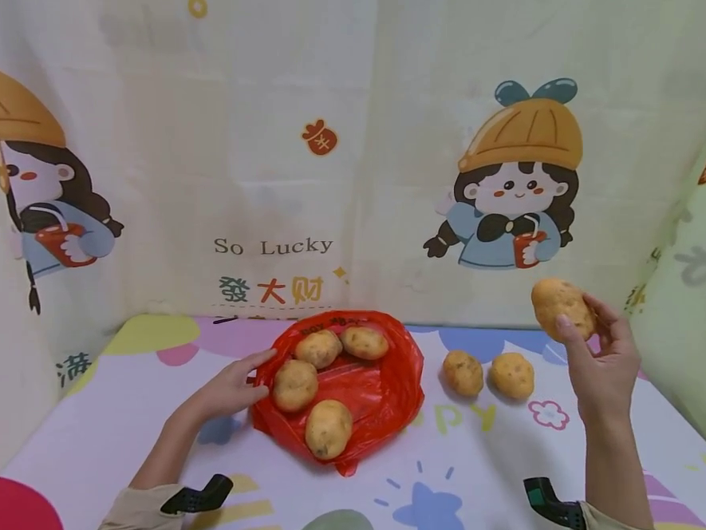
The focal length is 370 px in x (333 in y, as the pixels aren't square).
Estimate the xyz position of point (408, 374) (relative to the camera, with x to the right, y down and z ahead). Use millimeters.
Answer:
(90, 196, 598)

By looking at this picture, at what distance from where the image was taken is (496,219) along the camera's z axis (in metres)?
0.685

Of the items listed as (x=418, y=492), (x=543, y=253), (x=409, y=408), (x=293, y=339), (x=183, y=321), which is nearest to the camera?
(x=418, y=492)

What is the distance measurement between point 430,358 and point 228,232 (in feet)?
1.457

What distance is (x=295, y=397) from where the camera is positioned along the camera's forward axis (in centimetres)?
54.7

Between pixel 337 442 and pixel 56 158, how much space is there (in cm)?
59.9

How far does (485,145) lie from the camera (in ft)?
2.005

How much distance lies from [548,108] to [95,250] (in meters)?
0.789

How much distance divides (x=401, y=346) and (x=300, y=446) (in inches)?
9.50

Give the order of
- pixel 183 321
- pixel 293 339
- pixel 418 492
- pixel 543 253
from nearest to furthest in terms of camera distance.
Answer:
pixel 418 492, pixel 293 339, pixel 543 253, pixel 183 321

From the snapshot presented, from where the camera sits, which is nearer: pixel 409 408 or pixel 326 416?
pixel 326 416

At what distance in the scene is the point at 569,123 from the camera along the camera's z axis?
23.71 inches

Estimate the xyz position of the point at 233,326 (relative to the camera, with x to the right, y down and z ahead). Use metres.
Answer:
(-0.238, 0.136, 0.736)

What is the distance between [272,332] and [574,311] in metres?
0.527

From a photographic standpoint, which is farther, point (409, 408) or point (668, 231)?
point (668, 231)

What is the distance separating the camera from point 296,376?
56.3cm

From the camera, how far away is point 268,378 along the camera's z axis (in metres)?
0.579

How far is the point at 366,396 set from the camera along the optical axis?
0.606m

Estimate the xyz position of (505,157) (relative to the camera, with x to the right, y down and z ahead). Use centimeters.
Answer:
(25.9, -20.3, 62.3)

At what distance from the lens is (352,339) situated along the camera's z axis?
0.660 metres

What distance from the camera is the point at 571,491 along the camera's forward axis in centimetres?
49.8

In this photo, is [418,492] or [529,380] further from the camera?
[529,380]

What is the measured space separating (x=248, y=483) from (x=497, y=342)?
0.557 meters
